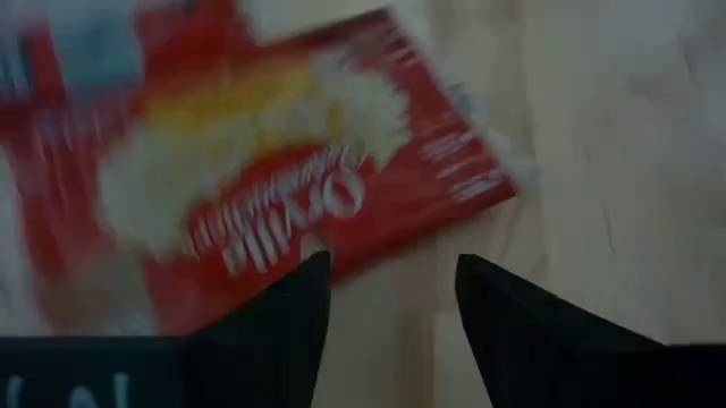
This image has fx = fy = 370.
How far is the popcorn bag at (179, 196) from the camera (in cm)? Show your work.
Actual span ≈ 16.2 cm
Endpoints: (27, 245), (455, 110)
Span in pixels = sqrt((455 - 27)^2 + (245 - 110)^2) = 449 px
Depth = focal length * actual span / span in pixels = 370 * 16.2 / 449 = 13.3 cm
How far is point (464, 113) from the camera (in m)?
0.16
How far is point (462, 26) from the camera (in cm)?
18.7
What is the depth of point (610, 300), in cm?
14.4
